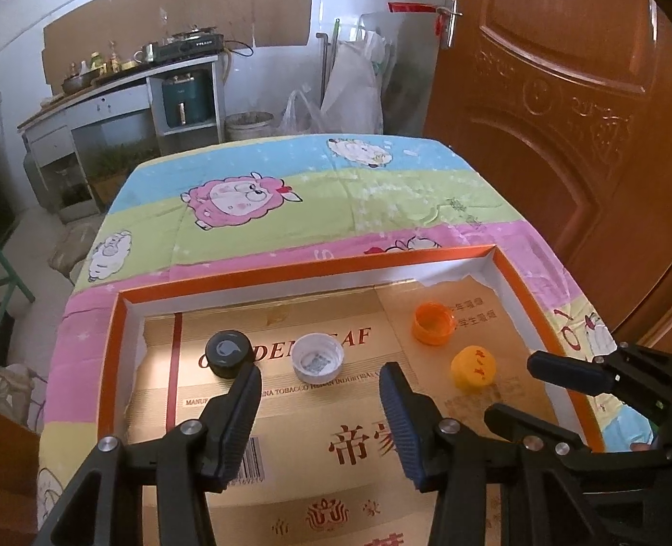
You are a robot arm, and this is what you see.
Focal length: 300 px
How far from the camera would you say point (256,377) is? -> It's roughly 4.2 in from the lens.
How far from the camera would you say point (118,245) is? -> It's roughly 9.6 in from the lens.
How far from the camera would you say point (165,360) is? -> It's roughly 6.5 in from the lens.
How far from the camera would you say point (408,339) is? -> It's roughly 7.6 in from the lens.
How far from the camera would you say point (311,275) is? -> It's roughly 7.9 in from the lens.
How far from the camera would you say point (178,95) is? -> It's roughly 44.8 in from the lens.
